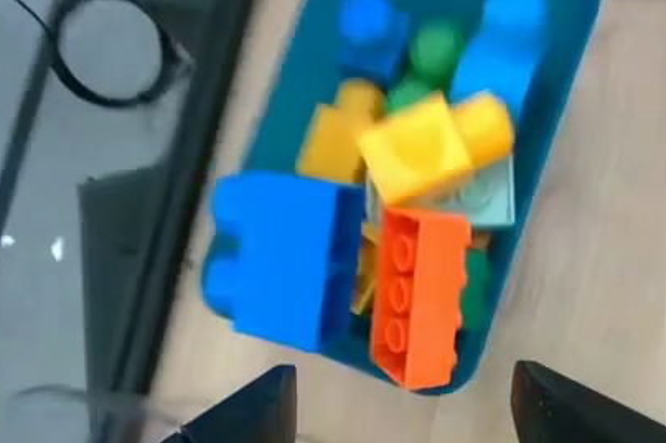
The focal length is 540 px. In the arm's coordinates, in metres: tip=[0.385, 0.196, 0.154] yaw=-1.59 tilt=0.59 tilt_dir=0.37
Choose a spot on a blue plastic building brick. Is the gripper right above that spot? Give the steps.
Blue plastic building brick: at (276, 282)
Spot straight below the gripper: (443, 384)
Gap right in the image ≈ -0.060 m
Gap up in the image ≈ 0.039 m
Image right, in the arm's axes = (cos(yaw), sin(yaw)) = (cos(-1.59), sin(-1.59)) = (-0.019, -1.000)
Image up, in the arm's axes = (-sin(yaw), cos(yaw)) = (1.000, -0.019)
Move = gap right × image right + gap up × image up = -0.060 × (-0.019, -1.000) + 0.039 × (1.000, -0.019) = (0.040, 0.059) m
Target = tip + move = (0.385, 0.196) + (0.040, 0.059) = (0.425, 0.255) m
Distance to move = √(0.040² + 0.059²) = 0.071 m
Lined up (within 0.02 m)? 0.071 ≥ 0.02, so no
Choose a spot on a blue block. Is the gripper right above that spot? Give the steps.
Blue block: at (506, 45)
Spot straight below the gripper: (443, 384)
Gap right in the image ≈ 0.030 m
Gap up in the image ≈ 0.140 m
Image right, in the arm's axes = (cos(yaw), sin(yaw)) = (cos(-1.59), sin(-1.59)) = (-0.019, -1.000)
Image up, in the arm's axes = (-sin(yaw), cos(yaw)) = (1.000, -0.019)
Move = gap right × image right + gap up × image up = 0.030 × (-0.019, -1.000) + 0.140 × (1.000, -0.019) = (0.139, -0.033) m
Target = tip + move = (0.385, 0.196) + (0.139, -0.033) = (0.524, 0.163) m
Distance to move = √(0.139² + (-0.033)²) = 0.143 m
Lined up (within 0.02 m)? 0.143 ≥ 0.02, so no
